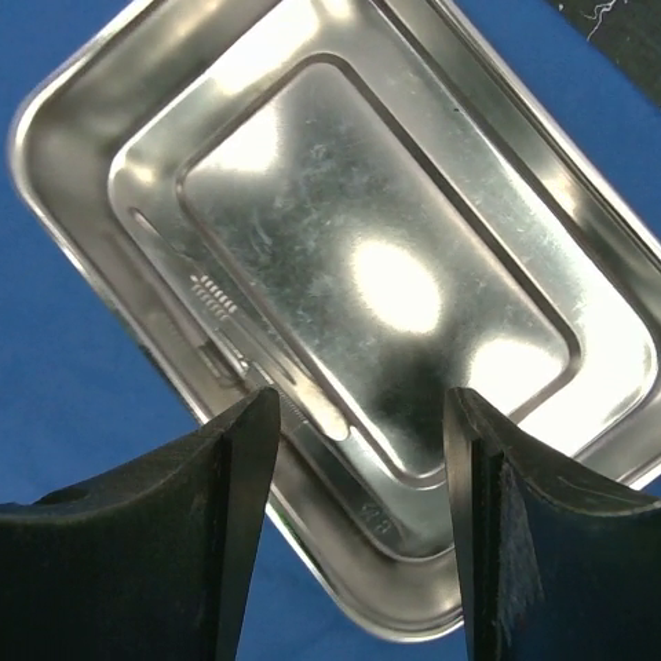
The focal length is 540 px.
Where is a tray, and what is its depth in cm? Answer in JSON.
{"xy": [316, 198], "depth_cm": 22.9}
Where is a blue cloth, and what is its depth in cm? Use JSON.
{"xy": [55, 398], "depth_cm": 23.8}
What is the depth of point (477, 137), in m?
0.220
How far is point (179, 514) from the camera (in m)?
0.076
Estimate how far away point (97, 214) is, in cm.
22.9
